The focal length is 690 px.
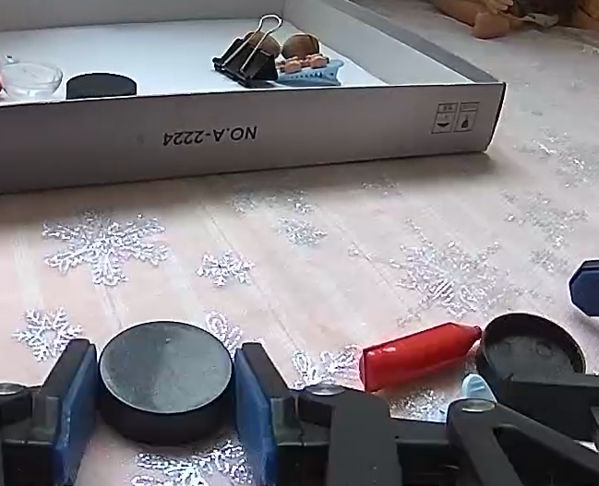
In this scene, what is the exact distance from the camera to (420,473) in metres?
0.10

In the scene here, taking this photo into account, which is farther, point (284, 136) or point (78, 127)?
point (284, 136)

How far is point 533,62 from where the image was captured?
1.623ft

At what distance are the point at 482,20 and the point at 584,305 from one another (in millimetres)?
390

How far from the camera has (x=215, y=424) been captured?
151mm

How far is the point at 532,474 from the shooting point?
92 mm

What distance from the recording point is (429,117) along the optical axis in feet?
0.97

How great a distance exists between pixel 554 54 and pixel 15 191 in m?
0.46

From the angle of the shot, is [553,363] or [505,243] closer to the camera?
[553,363]

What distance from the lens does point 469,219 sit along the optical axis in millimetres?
269

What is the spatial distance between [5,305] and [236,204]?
93mm

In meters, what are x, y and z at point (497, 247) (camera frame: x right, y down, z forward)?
(0.075, 0.002, 0.254)

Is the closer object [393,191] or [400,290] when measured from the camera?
[400,290]

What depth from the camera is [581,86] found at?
464 millimetres

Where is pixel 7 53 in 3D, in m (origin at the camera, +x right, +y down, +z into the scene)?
(-0.162, -0.107, 0.353)

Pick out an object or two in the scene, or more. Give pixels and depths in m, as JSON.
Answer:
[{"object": "white tray", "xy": [156, 153], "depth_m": 0.241}]

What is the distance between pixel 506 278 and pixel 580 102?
25.2 centimetres

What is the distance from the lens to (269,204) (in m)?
0.25
